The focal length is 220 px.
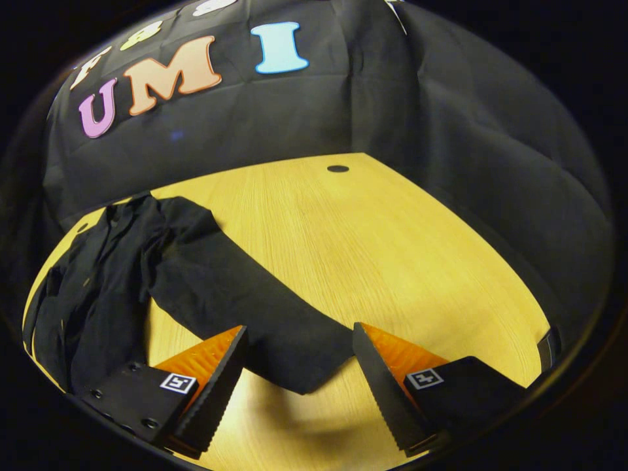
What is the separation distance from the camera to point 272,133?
1.966ft

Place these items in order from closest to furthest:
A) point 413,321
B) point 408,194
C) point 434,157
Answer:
point 413,321
point 408,194
point 434,157

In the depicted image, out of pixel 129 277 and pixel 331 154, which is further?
pixel 331 154

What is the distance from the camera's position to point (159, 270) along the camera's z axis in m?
0.228

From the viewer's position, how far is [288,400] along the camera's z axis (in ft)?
0.379

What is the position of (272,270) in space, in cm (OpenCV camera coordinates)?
(-4.6, 4.3, 23.4)

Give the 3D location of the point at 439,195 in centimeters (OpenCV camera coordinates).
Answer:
(49.3, -19.0, 73.1)

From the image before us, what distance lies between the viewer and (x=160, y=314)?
6.97 inches

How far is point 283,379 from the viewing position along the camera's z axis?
129 mm

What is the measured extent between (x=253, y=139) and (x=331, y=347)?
0.666 meters

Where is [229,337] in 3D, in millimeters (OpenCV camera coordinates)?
(-54, 74, 117)

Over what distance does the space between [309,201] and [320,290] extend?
7.88 inches

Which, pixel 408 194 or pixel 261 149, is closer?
pixel 408 194

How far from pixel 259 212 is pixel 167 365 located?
0.297 metres

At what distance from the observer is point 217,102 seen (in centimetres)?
50.7

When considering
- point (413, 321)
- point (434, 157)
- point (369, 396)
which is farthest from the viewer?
point (434, 157)

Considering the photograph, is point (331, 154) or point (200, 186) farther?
point (331, 154)

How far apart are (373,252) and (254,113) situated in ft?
1.959

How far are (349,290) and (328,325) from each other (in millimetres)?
51

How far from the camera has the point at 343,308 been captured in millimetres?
190

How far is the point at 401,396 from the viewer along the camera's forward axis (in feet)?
0.189

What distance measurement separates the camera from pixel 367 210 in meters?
0.334

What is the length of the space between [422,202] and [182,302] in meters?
0.407
